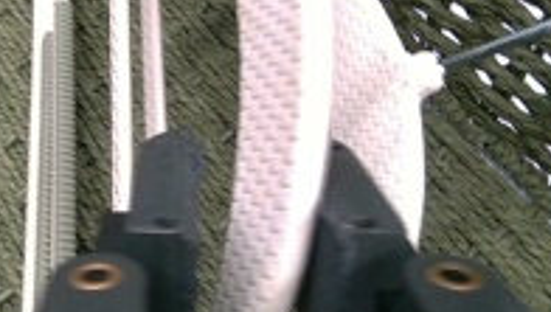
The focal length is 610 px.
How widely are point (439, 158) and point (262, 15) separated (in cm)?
13.0

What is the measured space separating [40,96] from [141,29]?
0.044 meters

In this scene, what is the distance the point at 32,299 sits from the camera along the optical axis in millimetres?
177

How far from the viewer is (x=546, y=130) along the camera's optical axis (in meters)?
0.182

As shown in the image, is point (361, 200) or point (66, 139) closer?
point (361, 200)

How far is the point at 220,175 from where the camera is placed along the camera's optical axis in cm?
20.1

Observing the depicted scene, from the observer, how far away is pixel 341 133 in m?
0.105

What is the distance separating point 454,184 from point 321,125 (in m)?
0.125

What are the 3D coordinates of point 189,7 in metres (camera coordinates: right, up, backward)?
(-0.033, 0.056, -0.226)

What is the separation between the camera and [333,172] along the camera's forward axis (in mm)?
92

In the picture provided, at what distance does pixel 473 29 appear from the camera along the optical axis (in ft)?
0.584

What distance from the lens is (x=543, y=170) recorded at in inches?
7.64

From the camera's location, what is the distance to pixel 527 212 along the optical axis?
0.196 metres

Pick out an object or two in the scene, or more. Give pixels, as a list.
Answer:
- white hanger (290,91)

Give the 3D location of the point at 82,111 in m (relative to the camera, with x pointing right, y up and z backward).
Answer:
(-0.069, 0.016, -0.210)

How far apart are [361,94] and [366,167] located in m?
0.013

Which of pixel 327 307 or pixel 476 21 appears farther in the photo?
pixel 476 21

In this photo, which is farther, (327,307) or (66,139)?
(66,139)
